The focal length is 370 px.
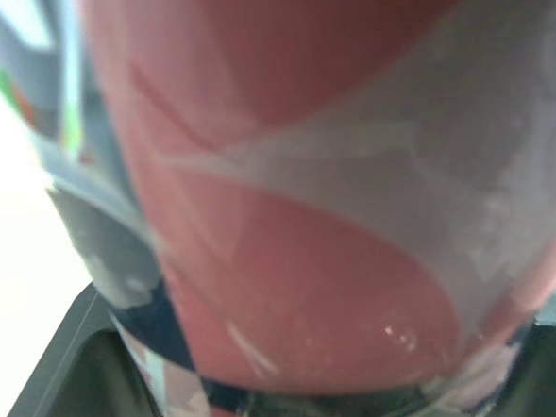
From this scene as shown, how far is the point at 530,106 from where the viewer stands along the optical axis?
0.151 feet

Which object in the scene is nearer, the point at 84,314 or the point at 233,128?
the point at 233,128

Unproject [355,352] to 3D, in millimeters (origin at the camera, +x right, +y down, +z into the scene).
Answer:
(12, 22, 56)

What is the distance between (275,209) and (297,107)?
0.013m

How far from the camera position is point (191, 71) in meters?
0.041

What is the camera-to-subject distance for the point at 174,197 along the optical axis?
48mm

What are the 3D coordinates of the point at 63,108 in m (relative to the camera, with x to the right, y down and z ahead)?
(-0.029, -0.013, 0.049)

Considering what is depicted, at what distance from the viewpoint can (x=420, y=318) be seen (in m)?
0.055

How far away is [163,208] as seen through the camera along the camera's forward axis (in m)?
0.049

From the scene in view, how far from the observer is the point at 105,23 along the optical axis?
41 millimetres

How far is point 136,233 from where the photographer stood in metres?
0.052

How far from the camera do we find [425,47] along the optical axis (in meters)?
0.042

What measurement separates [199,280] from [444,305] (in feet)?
0.118

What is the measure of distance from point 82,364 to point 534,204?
0.073 meters

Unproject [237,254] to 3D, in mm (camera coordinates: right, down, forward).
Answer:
(-5, 6, 50)

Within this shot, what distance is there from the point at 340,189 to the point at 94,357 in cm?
5.0

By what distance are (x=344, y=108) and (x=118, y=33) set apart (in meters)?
0.027

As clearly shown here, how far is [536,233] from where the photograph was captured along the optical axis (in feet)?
0.182
